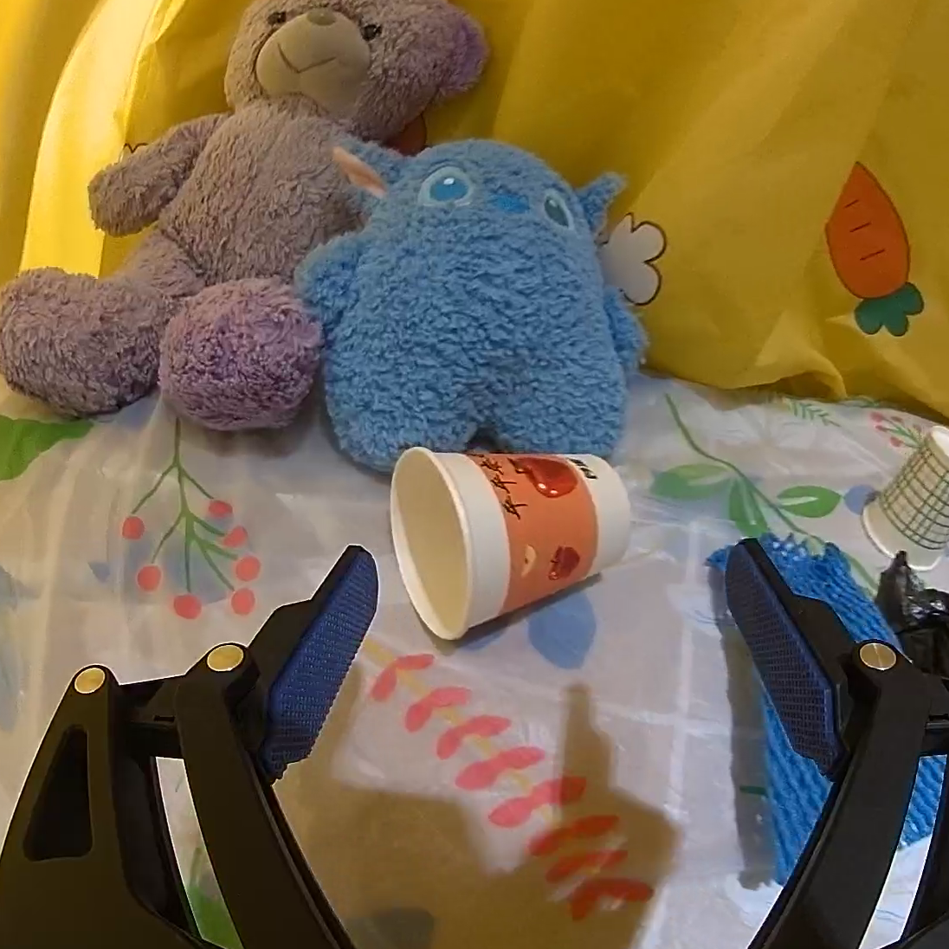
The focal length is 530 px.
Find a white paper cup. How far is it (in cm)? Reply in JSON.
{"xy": [488, 534], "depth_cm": 16.6}
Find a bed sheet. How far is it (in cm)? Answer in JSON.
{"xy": [541, 800], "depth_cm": 14.5}
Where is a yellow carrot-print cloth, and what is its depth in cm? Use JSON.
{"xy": [926, 127], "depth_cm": 29.0}
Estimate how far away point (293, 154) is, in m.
0.28
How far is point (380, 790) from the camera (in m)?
0.14
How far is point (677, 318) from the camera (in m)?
0.33
